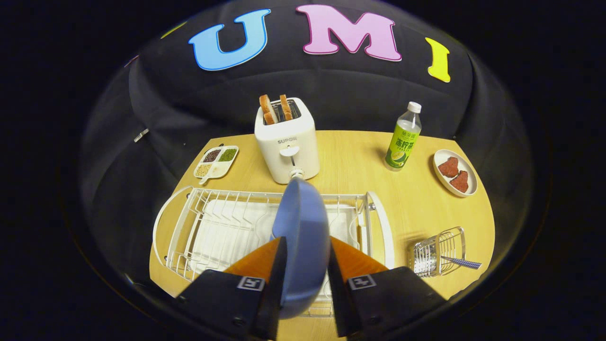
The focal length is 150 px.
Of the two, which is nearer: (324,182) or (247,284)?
(247,284)

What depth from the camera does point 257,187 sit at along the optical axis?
38.1 centimetres

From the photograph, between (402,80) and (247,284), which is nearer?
(247,284)

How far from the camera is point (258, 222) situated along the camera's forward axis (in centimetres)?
30.9

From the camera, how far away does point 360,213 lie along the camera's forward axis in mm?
302

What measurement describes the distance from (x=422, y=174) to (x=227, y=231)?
0.535m

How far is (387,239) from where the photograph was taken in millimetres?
149

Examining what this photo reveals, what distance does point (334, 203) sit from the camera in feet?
1.074

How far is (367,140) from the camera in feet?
1.574

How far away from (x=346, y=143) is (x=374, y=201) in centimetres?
31.7

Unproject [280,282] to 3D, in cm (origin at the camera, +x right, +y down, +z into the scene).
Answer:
(-1.7, 7.6, 7.4)

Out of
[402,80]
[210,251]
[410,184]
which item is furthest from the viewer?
[402,80]

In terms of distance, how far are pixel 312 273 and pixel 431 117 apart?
0.800 metres

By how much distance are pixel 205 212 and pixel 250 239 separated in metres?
0.156

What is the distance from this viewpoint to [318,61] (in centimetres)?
34.8

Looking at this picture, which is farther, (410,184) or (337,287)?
(410,184)

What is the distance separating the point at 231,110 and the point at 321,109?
1.112 feet

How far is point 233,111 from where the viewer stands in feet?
1.620

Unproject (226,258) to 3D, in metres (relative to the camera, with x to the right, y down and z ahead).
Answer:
(-0.170, 0.196, 0.250)

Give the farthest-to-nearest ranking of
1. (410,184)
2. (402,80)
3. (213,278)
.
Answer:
(402,80) → (410,184) → (213,278)

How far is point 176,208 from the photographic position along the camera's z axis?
0.348 m

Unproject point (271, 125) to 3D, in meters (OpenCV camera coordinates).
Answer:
(-0.069, -0.112, 0.276)

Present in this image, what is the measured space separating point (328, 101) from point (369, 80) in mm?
173
